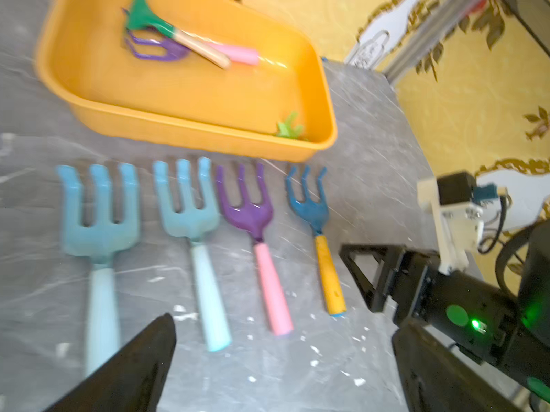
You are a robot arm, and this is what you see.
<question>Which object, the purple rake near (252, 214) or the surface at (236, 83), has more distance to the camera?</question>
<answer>The surface at (236, 83)</answer>
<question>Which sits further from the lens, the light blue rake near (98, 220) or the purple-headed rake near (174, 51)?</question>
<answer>The purple-headed rake</answer>
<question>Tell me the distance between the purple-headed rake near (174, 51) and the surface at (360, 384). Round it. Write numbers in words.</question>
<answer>Fifty-two centimetres</answer>
